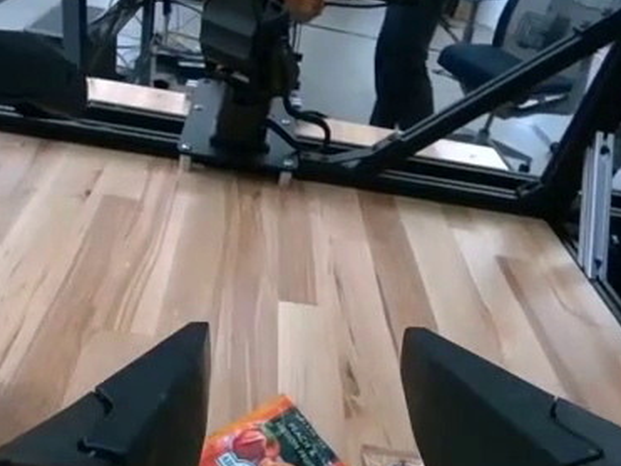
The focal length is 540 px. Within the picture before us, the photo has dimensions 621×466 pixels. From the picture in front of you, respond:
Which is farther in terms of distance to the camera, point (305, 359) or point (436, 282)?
point (436, 282)

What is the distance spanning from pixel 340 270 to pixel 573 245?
11.22 inches

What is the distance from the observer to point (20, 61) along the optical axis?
20.2 cm

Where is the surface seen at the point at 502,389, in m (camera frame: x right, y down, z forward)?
(0.027, 0.022, 0.079)

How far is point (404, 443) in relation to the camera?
342 mm

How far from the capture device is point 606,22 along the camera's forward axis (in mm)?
526

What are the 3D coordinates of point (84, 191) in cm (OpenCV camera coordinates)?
(-21.0, -3.8, 49.2)

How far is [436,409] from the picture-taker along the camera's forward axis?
0.297 feet

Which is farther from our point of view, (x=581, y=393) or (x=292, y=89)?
(x=292, y=89)

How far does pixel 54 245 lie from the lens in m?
0.42

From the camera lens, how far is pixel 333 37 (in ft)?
13.71

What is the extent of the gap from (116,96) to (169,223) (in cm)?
26.2

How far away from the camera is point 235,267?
449 mm

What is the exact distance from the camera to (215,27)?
1.672 feet

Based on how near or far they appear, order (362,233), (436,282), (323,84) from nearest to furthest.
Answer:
(436,282)
(362,233)
(323,84)

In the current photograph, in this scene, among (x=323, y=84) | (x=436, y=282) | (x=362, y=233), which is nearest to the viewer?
(x=436, y=282)

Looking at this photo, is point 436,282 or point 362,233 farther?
point 362,233

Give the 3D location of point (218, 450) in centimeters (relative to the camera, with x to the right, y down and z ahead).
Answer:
(-5.3, 12.5, 30.3)

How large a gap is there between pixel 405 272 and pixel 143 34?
2.37 m

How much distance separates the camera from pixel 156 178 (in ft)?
1.77

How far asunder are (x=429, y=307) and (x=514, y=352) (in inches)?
2.92

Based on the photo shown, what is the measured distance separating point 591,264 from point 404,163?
0.719ft

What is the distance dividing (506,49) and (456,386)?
3.21 meters
